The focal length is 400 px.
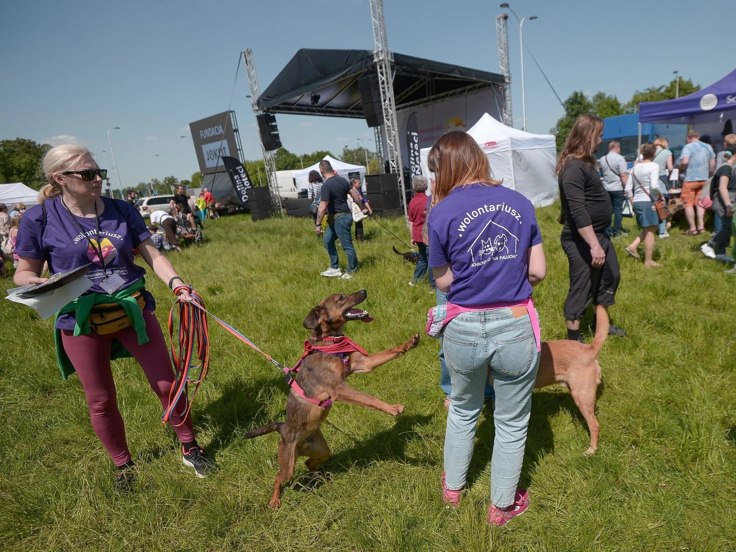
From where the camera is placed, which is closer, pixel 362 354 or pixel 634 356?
pixel 362 354

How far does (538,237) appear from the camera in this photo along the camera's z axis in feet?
6.26

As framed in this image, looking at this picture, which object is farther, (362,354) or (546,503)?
(362,354)

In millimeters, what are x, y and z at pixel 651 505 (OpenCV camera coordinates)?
(1585, 1281, 2229)

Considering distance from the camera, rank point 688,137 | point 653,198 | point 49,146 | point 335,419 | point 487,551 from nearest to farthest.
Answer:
point 487,551, point 49,146, point 335,419, point 653,198, point 688,137

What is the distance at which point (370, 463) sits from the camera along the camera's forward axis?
2.77 meters

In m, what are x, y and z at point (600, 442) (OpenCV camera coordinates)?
(1.61, 1.15, 2.75)

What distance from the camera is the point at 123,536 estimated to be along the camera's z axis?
236 cm

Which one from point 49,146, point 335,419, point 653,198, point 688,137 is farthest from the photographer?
point 688,137

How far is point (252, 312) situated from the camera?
5602 mm

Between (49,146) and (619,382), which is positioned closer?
(49,146)

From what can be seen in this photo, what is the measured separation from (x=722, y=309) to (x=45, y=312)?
637 cm

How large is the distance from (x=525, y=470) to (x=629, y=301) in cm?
330

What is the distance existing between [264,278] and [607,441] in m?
5.77

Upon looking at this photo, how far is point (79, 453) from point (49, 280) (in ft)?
6.43

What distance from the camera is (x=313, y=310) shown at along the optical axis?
2.92m

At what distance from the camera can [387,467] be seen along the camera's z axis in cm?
271

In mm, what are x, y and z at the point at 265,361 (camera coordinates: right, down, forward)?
(-1094, 910, 4266)

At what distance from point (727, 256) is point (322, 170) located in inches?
272

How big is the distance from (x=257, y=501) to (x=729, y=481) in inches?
111

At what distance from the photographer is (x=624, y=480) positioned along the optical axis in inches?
94.9

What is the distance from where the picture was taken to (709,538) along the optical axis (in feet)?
6.53

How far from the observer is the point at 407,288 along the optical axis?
5.92 m
